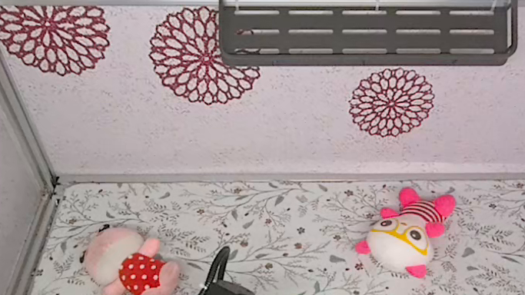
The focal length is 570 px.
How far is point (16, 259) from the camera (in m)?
1.16
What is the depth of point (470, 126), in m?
1.20
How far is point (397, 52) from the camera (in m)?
0.95
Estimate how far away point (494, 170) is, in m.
1.28
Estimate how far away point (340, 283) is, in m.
1.07
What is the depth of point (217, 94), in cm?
112.7
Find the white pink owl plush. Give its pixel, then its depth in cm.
(402, 240), 103.2 cm
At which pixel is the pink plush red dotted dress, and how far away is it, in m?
(122, 263), 1.012 m
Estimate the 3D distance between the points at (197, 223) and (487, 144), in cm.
64.1
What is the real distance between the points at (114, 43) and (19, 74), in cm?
20.4
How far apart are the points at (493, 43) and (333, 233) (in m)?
0.45
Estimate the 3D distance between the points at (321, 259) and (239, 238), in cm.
17.0
